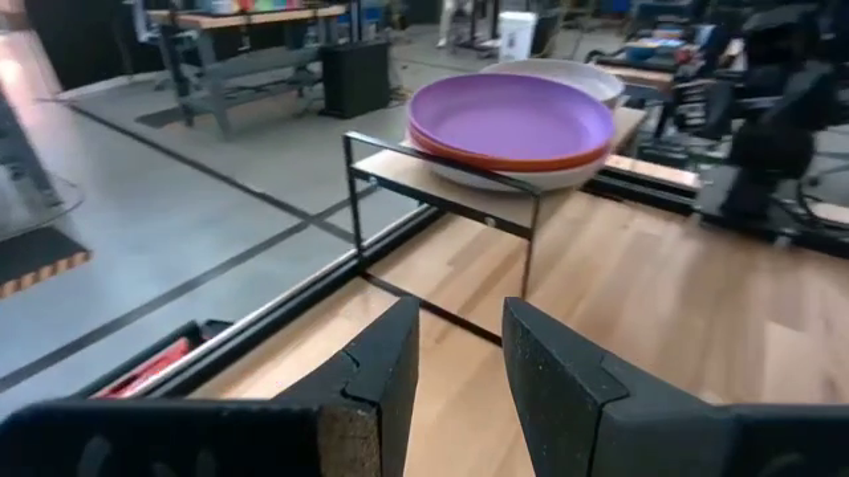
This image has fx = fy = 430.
> Camera view: the round matte magenta plate at x=506, y=117 left or right of the gripper? Answer in JSON.
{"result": "right"}
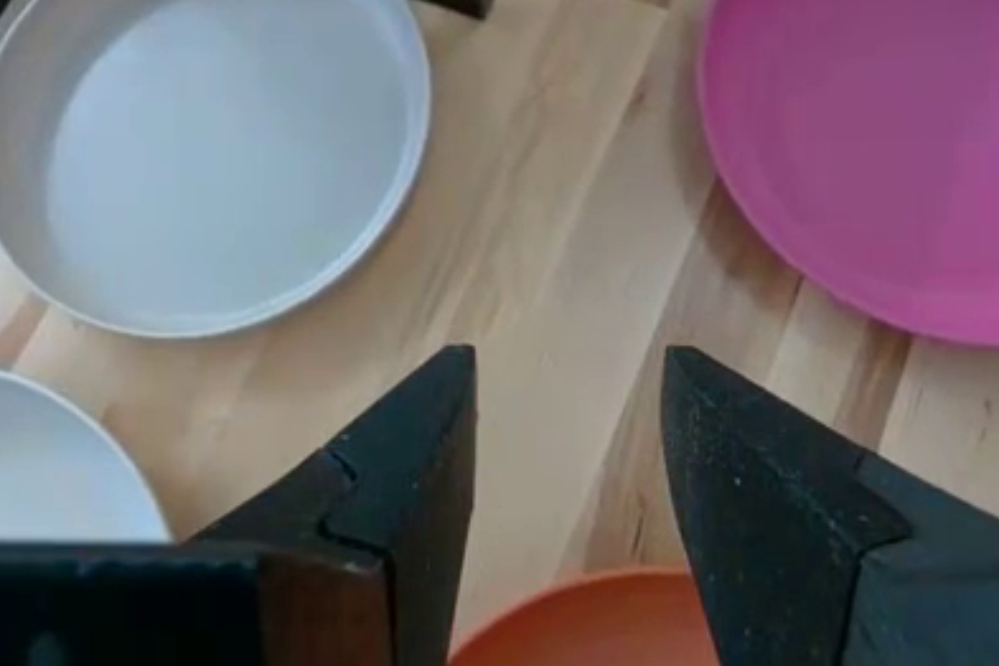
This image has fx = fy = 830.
> Camera view: the magenta plate at x=972, y=85 left or right of the gripper? Answer in JSON.
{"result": "right"}
